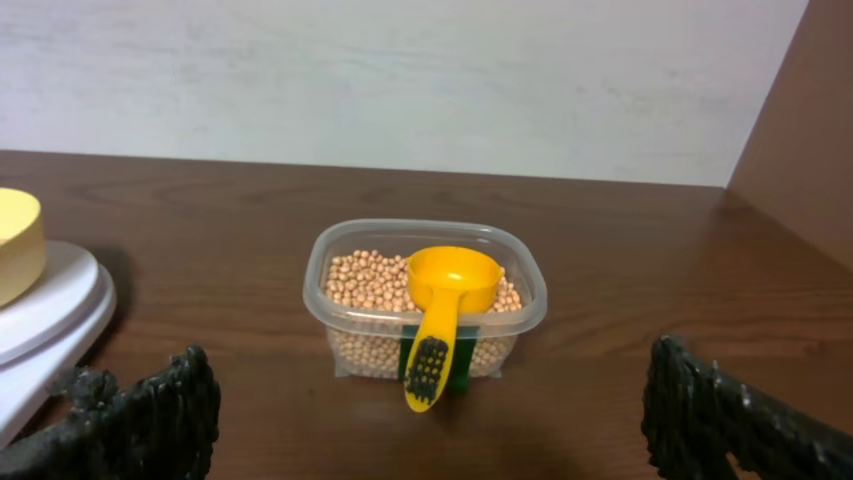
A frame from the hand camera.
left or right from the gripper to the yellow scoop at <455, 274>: right
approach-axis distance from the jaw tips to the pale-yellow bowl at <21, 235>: 17.1 cm
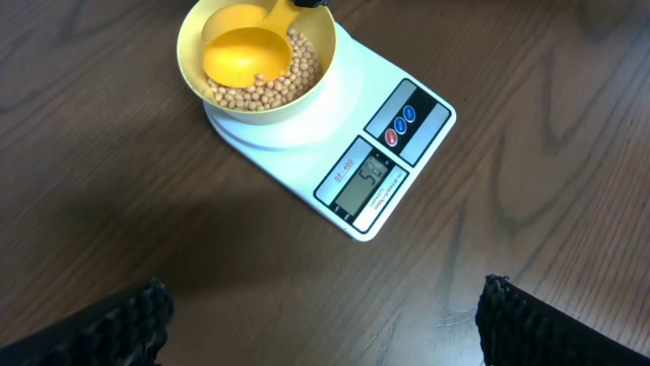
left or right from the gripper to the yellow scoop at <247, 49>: left
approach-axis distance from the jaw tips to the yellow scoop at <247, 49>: 20.0 cm
